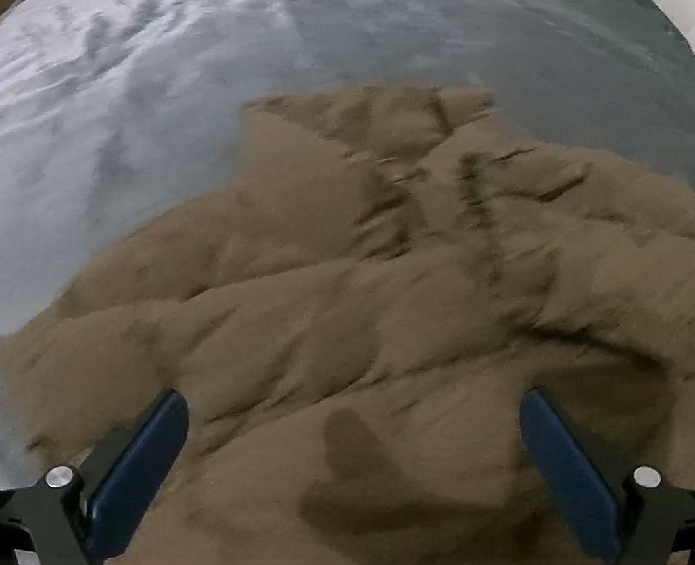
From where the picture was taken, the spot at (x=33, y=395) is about 6.5 in away.
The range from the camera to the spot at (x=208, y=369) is 7.4 in.
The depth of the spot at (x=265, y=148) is 10.6 in.
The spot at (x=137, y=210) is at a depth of 11.5 in.
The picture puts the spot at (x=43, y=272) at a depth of 10.0 in.
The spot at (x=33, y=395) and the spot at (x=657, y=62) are 43.0 in apart.
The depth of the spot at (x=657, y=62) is 23.3 in.
